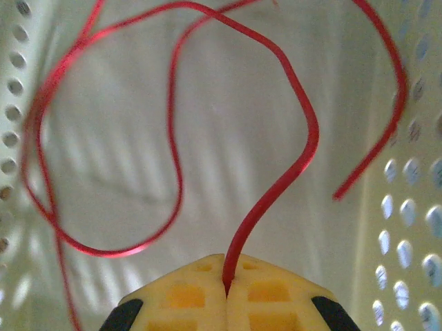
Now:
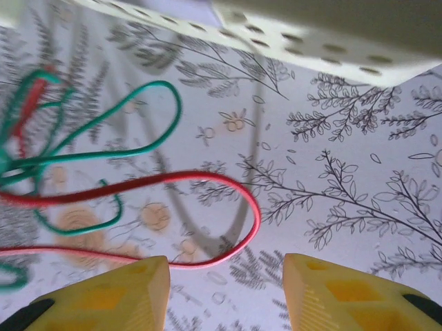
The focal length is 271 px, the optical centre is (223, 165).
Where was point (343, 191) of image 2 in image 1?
out of view
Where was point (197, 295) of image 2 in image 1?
out of view
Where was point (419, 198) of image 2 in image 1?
out of view
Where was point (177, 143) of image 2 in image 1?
out of view
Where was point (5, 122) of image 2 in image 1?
out of view
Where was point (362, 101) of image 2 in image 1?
out of view
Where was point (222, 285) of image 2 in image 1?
out of view
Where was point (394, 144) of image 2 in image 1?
out of view
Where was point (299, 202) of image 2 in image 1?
out of view
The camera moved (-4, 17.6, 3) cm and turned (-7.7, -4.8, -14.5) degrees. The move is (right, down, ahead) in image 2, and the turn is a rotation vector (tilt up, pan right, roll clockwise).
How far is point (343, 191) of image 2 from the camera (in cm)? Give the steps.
In image 1: out of view, so can't triangulate
Depth by eye ≈ 12.6 cm
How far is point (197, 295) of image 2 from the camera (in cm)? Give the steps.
In image 1: out of view, so can't triangulate
Depth by eye ≈ 15.0 cm
